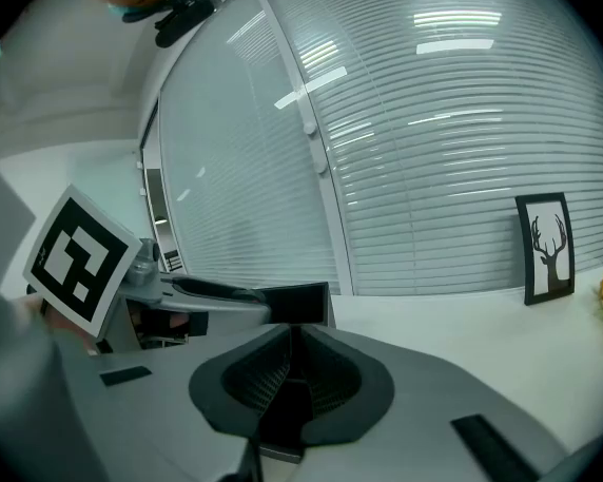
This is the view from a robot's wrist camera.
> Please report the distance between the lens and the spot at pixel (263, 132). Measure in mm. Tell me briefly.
Roughly 438 mm from the viewpoint.
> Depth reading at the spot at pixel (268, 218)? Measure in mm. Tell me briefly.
Approximately 508 mm.
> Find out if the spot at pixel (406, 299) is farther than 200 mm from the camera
yes
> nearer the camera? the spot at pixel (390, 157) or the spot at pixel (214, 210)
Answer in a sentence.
I'd say the spot at pixel (390, 157).
